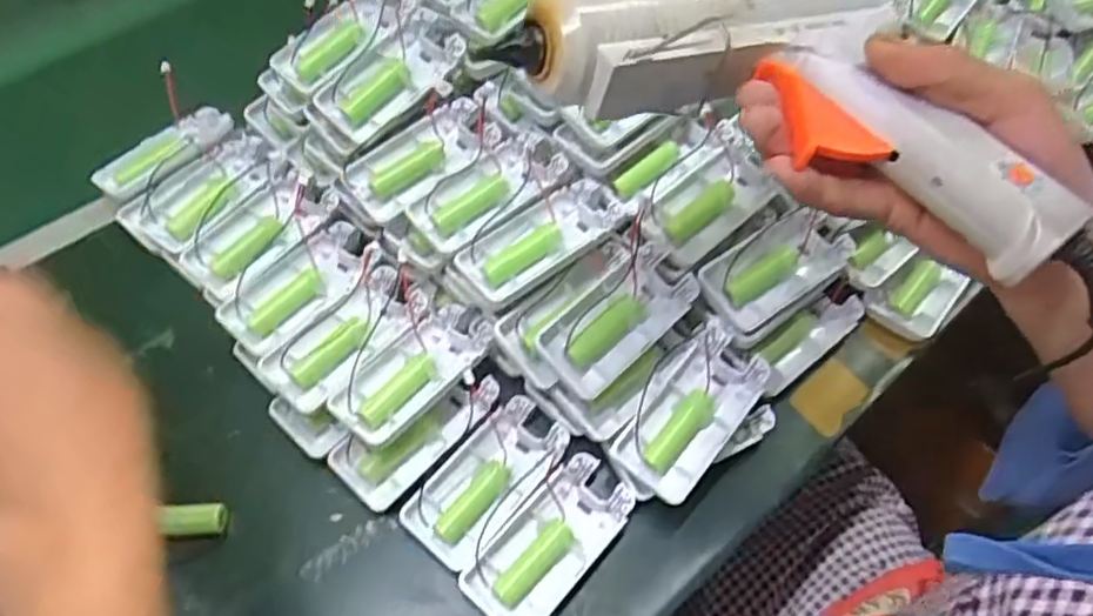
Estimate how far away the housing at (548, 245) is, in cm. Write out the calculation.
Edge pixels: (464, 296), (613, 192)
True size ≈ 10.3 cm
Size in the image = sqrt((613 - 464)^2 + (296 - 192)^2) = 182 px
Focal length ≈ 740 px
Depth = focal length * true size / size in the image = 740 * 10.3 / 182 = 41.9 cm
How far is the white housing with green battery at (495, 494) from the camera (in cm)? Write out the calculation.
Edge pixels: (540, 410), (424, 547)
True size ≈ 9.7 cm
Size in the image = sqrt((540 - 424)^2 + (547 - 410)^2) = 180 px
Depth = focal length * true size / size in the image = 740 * 9.7 / 180 = 39.9 cm
